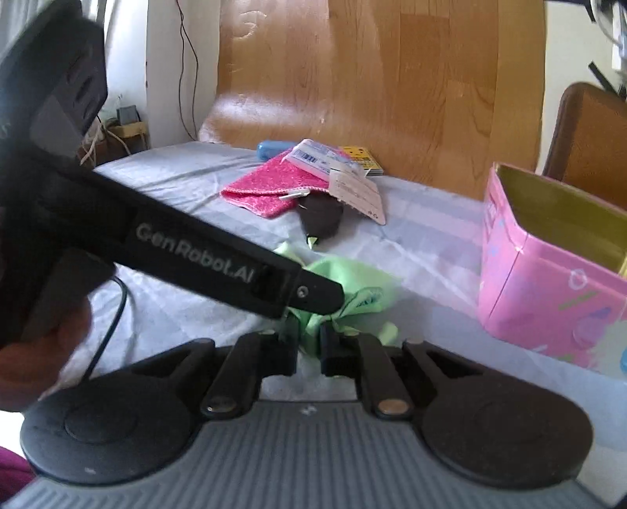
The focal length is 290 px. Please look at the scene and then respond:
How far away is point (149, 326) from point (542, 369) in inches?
11.10

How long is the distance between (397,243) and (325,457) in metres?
0.269

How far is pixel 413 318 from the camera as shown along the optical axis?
196 mm

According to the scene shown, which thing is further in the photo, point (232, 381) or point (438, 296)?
point (438, 296)

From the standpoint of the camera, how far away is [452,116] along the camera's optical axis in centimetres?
38.8

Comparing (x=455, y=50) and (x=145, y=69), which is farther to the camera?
(x=145, y=69)

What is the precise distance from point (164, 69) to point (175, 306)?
782mm

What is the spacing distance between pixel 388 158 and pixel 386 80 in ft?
0.463

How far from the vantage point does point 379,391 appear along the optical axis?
2.44 inches

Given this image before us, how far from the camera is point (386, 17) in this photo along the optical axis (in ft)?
1.151

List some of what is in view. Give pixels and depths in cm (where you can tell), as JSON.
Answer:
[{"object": "white carded packet", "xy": [333, 172]}, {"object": "wooden panel", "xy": [372, 78], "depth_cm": 42.6}, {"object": "blue case", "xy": [274, 149]}]

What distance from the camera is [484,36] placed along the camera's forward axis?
28.9cm

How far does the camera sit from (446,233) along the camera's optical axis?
31.5 centimetres

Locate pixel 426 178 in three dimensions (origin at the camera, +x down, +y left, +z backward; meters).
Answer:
(-0.134, -0.194, -0.455)

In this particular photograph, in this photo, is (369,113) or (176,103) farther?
(176,103)

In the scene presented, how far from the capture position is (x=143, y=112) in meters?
0.649

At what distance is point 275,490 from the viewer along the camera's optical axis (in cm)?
3.5

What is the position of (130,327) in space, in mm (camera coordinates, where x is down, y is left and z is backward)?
(52, 137, -184)
